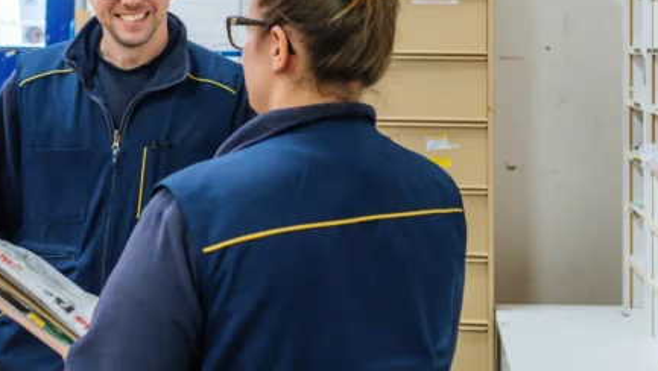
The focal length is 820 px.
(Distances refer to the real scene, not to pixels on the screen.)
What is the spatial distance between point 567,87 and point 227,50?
3.09 metres

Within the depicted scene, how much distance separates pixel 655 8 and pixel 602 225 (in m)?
1.17

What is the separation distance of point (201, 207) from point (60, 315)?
1.60 ft

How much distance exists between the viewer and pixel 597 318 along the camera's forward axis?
3.24 meters

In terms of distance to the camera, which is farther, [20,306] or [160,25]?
[160,25]

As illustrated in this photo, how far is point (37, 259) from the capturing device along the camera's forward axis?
1535mm

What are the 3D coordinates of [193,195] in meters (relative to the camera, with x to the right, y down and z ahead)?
(-0.15, 0.01, 0.94)

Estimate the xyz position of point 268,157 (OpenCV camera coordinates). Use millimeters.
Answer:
(-73, -34, 986)

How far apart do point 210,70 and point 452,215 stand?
81 centimetres

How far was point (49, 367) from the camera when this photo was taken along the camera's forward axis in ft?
5.30

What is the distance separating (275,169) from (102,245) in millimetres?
783

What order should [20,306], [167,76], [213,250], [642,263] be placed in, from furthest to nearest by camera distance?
[642,263] → [167,76] → [20,306] → [213,250]

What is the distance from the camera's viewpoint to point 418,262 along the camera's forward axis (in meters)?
1.03

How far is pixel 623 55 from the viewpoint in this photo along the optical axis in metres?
3.36

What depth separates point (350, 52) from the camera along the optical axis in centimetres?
106

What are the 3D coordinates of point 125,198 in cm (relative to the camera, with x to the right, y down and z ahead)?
(-40, 2, 165)

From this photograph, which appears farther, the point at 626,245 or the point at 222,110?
the point at 626,245

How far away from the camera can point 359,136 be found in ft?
3.44

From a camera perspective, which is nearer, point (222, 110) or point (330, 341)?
point (330, 341)

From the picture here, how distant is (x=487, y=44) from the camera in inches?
131

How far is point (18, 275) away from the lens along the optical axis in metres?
1.33

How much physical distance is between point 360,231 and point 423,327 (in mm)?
156

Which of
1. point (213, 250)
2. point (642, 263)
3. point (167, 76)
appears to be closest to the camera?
point (213, 250)
